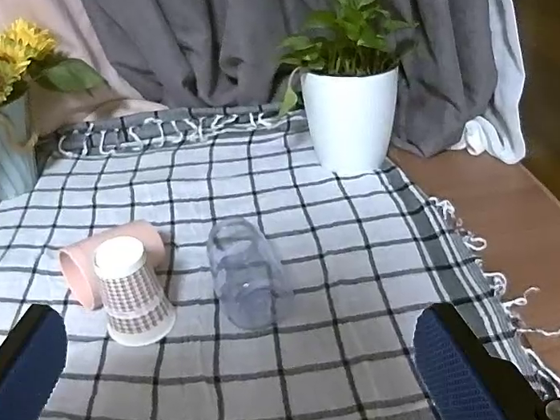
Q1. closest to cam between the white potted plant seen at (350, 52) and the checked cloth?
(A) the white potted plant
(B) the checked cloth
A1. (B) the checked cloth

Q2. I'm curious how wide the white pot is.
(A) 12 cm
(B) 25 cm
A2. (A) 12 cm

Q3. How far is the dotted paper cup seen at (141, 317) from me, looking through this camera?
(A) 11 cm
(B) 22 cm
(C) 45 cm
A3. (C) 45 cm

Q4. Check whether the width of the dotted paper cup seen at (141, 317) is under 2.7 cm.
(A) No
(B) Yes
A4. (A) No

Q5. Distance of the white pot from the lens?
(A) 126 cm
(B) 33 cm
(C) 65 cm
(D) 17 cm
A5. (C) 65 cm

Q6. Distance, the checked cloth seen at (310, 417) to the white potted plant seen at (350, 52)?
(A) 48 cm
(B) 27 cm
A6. (A) 48 cm

